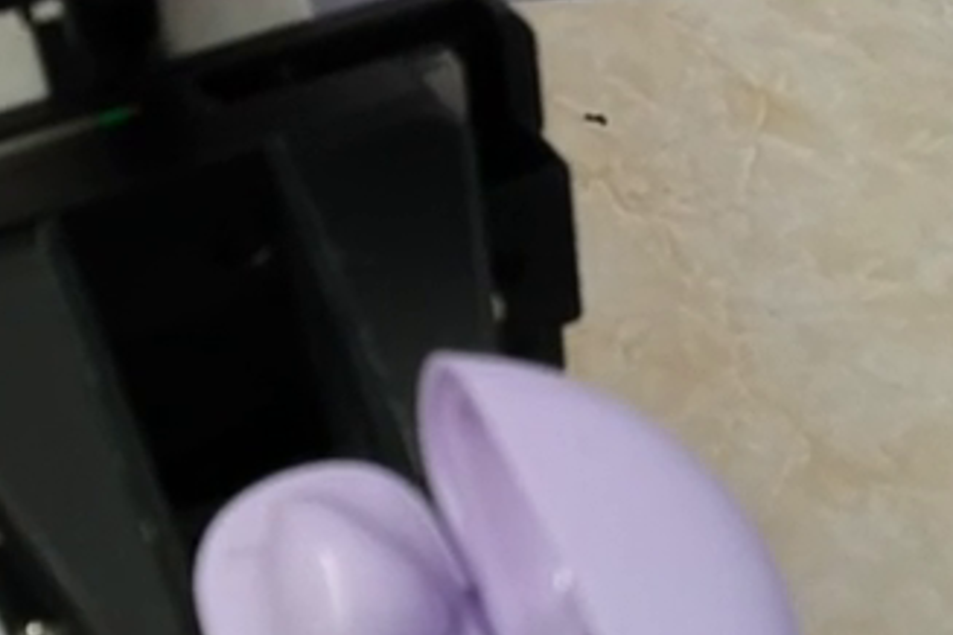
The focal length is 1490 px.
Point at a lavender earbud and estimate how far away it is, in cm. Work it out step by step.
Position in the image: (362, 613)
Opposite edges: (272, 626), (456, 626)
Apparent size = 456 - 272 = 184 px
True size ~ 1.3 cm
Depth = focal length * true size / apparent size = 1490 * 1.3 / 184 = 10.5 cm
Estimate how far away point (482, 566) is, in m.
0.108
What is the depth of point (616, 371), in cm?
54.4
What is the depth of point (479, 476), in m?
0.108
